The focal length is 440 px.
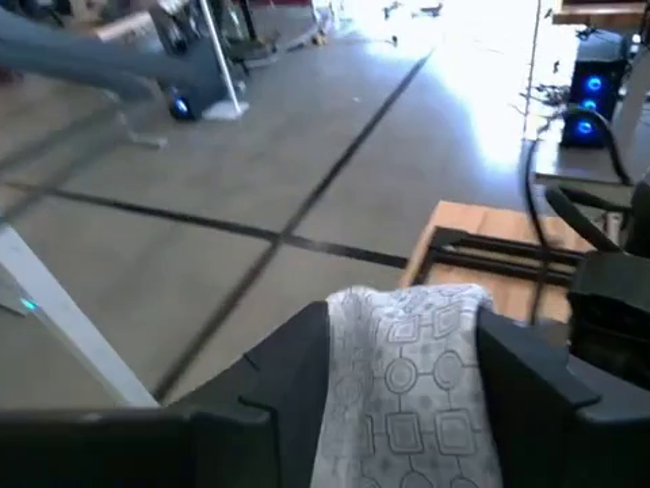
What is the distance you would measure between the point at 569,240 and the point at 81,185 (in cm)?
312.3

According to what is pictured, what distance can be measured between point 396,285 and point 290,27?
12.923 feet

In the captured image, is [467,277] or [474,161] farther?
[474,161]

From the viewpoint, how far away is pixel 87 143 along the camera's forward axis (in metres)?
3.437

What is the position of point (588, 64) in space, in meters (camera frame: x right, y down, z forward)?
(1.315, -0.897, 2.094)

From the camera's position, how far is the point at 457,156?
8.255 feet

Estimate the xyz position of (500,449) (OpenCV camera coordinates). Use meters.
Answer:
(0.032, 0.038, 0.078)

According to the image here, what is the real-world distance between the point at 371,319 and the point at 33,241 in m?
3.029

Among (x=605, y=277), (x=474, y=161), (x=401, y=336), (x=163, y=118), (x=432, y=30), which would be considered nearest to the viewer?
(x=401, y=336)

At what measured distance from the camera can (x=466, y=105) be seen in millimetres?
2979

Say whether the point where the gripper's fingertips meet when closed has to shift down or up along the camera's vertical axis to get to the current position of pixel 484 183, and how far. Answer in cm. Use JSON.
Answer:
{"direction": "up", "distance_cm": 33.8}

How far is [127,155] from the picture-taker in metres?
3.297

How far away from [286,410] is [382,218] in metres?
2.155

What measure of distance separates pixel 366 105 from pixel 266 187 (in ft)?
3.764

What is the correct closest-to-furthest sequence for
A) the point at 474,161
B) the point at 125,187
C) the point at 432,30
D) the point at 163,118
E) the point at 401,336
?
the point at 401,336 → the point at 474,161 → the point at 125,187 → the point at 163,118 → the point at 432,30

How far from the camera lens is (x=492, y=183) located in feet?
7.383

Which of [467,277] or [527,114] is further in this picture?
[527,114]

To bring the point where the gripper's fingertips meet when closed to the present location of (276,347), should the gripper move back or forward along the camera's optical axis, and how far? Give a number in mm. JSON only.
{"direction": "back", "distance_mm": 30}

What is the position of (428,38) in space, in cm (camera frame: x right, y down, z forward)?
(99.9, -197.5, 416.1)

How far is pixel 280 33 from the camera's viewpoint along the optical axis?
468.7 centimetres

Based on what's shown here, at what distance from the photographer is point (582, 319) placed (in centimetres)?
27.0

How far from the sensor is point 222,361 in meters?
1.708

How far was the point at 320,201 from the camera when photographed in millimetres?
2405

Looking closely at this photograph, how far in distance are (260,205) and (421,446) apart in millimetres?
2444

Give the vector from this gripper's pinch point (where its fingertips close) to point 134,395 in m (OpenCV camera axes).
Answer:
(-0.249, 0.164, 0.438)

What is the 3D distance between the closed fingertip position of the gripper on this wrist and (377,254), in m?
1.914
